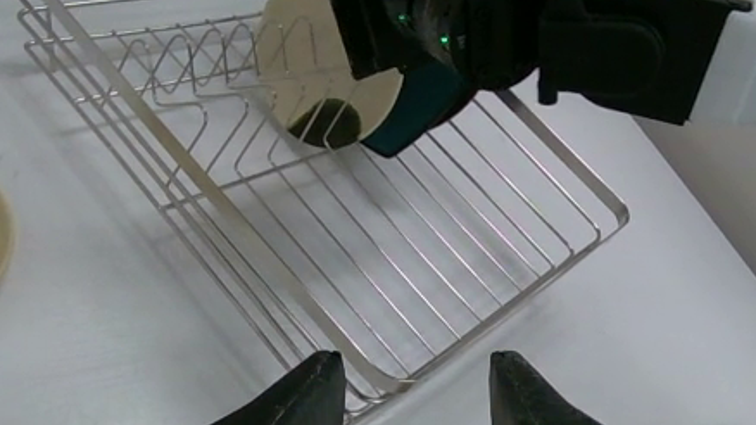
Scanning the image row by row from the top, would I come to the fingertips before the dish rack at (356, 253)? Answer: No.
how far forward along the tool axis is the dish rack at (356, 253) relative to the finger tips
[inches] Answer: 11.3 in in the pointing direction.
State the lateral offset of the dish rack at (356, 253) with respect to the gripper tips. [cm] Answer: About 6.1 cm to the left.
